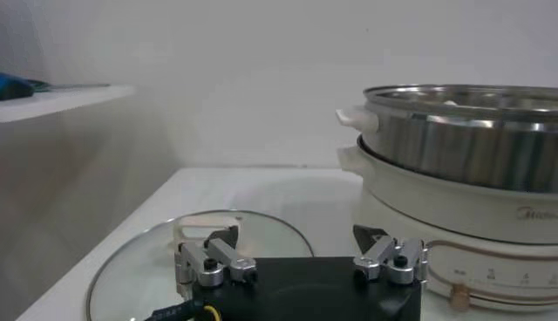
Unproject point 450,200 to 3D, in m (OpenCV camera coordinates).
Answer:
(0.168, 0.037, 0.284)

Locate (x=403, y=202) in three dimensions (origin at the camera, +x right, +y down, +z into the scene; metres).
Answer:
(0.138, 0.045, 0.324)

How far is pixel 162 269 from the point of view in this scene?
38.7 centimetres

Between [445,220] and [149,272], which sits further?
[149,272]

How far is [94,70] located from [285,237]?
2.042 ft

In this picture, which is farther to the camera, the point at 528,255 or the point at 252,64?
the point at 252,64

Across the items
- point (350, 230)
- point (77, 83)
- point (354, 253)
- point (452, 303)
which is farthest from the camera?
point (77, 83)

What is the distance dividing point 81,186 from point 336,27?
79.4cm

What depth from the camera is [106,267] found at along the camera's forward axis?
388 millimetres

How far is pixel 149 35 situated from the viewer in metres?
0.654

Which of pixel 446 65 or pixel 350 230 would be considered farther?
pixel 446 65

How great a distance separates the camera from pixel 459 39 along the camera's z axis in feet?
2.034

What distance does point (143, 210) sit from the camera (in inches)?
21.30

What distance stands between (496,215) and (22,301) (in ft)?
4.472

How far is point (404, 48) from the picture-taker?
0.632 meters

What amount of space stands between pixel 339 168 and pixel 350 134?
90 mm

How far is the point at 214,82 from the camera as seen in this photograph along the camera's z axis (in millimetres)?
683

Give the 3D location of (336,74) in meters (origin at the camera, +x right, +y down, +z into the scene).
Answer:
(0.125, -0.204, 0.660)

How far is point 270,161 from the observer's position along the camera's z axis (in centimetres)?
74.7

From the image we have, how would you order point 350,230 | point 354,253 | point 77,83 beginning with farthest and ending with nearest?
point 77,83
point 350,230
point 354,253

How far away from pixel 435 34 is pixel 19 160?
110.3 centimetres

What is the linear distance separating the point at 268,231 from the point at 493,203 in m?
0.304

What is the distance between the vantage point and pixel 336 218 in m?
0.508
